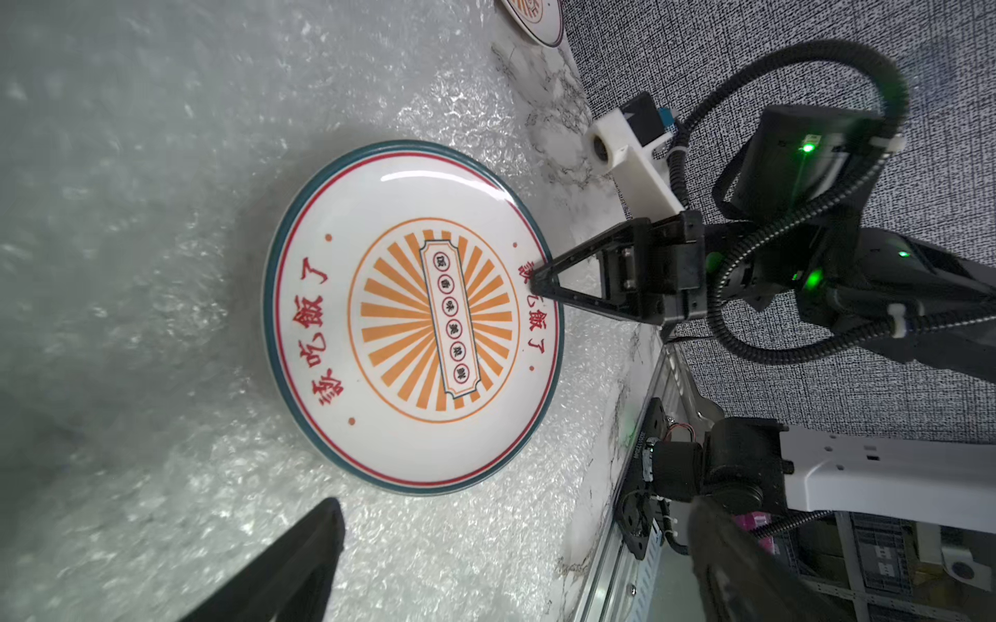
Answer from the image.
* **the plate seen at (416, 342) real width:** 15.7 cm.
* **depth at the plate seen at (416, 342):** 20.5 cm.
